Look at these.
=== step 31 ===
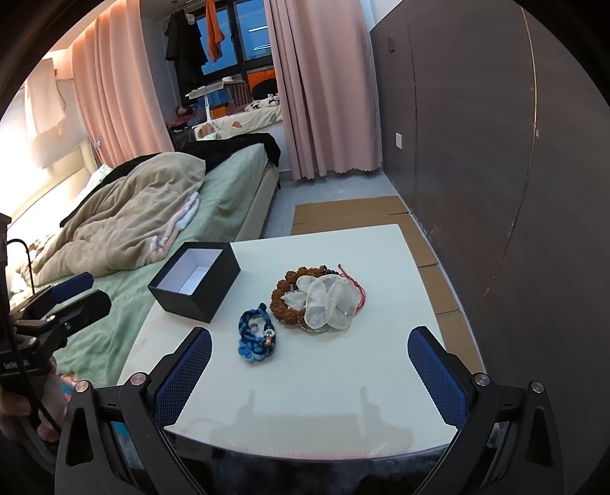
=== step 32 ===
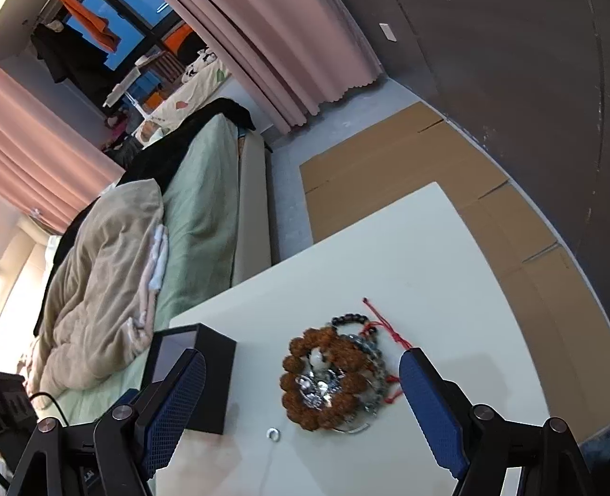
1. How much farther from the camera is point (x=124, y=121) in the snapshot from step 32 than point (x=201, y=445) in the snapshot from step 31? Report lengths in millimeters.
1874 mm
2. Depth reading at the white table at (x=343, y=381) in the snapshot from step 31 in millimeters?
around 222 mm
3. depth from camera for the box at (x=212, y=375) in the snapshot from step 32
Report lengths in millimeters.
around 281 mm
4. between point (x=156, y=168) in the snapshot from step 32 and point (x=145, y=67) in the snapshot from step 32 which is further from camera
point (x=145, y=67) in the snapshot from step 32
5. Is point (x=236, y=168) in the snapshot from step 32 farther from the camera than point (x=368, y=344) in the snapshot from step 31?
yes
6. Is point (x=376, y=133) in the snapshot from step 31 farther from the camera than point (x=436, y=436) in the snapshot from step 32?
yes
